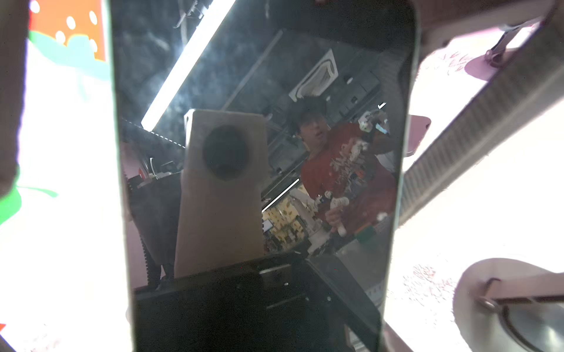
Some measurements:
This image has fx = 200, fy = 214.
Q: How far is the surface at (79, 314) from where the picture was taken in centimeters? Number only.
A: 27.6
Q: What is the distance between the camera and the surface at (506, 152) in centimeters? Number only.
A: 19.3
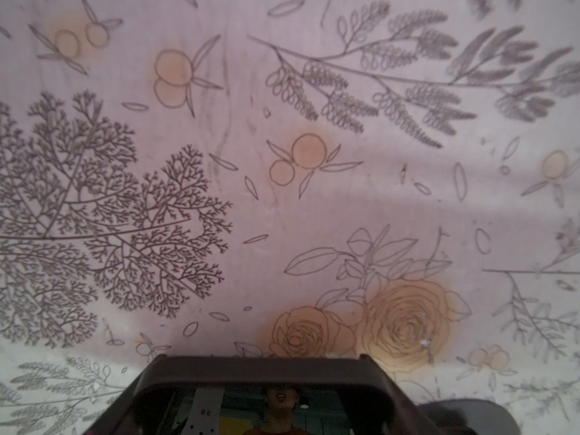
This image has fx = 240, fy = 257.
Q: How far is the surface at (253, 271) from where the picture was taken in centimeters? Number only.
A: 8.5
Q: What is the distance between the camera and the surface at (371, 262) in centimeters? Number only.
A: 9.1
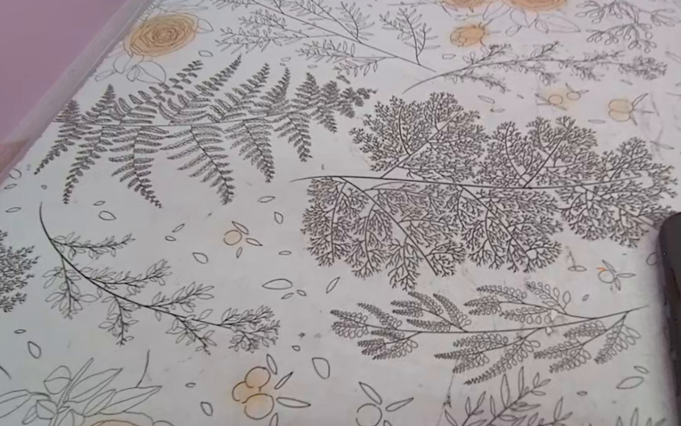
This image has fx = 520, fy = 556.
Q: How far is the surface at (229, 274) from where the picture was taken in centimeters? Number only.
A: 21.0
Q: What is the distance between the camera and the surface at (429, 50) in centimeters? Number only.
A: 27.3
